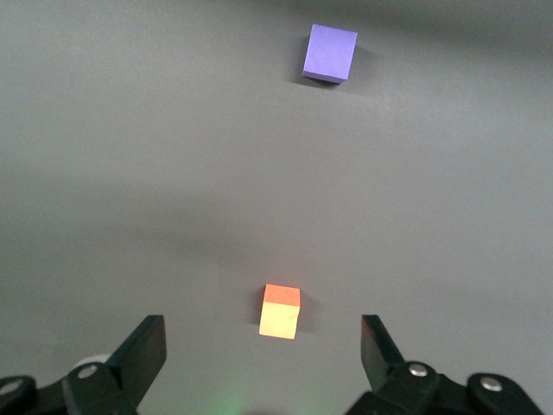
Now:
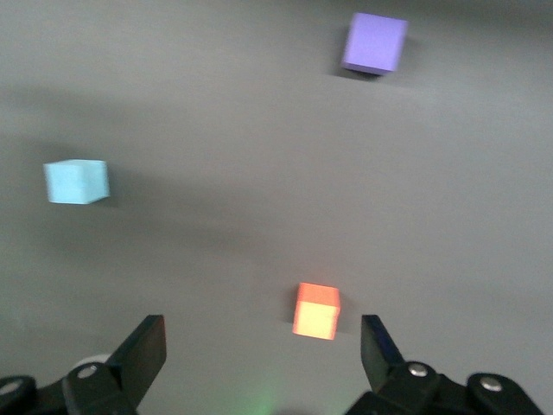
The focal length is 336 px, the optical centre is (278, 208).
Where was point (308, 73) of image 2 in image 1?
[269, 81]
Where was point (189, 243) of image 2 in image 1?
[153, 247]
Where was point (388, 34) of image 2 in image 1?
[342, 44]
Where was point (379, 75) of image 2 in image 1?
[336, 83]
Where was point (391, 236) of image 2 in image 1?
[351, 237]
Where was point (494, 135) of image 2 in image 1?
[443, 141]
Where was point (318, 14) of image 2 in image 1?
[277, 24]
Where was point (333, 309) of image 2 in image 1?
[297, 309]
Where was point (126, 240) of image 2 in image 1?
[88, 245]
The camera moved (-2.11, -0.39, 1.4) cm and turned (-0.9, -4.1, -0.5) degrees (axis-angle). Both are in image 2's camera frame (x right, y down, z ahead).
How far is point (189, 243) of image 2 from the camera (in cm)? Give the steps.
Match in image 1: (153, 247)
Lens distortion: small
With the camera's turn undone = (153, 247) rotated by (0.9, 4.1, 0.5) degrees = (180, 240)
Shift in x = 180 - 189 = -9 px, too small to triangulate
Depth by eye: about 58.7 cm
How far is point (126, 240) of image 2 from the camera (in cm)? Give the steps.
Match in image 1: (88, 245)
Lens distortion: small
With the camera's turn undone = (88, 245) rotated by (0.9, 4.1, 0.5) degrees = (119, 237)
Shift in x = 119 - 126 = -7 px, too small to triangulate
Depth by eye: about 60.0 cm
